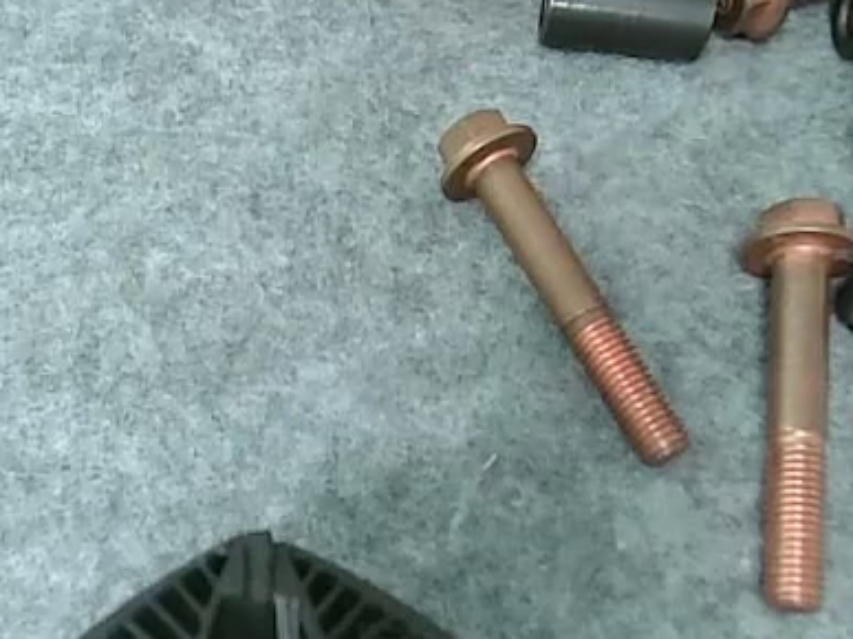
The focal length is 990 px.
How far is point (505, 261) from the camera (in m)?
0.198
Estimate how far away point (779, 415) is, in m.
0.175
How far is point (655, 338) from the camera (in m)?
0.191
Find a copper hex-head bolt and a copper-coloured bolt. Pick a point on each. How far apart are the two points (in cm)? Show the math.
Copper hex-head bolt: at (483, 150), depth ~ 19.2 cm
Copper-coloured bolt: at (803, 247), depth ~ 18.3 cm
Offset across the image ~ 6.0 cm
Depth offset = 19.2 - 18.3 = 0.9 cm
Distance = sqrt(offset across the image**2 + depth offset**2) = sqrt(6.0**2 + 0.9**2) = 6.1 cm
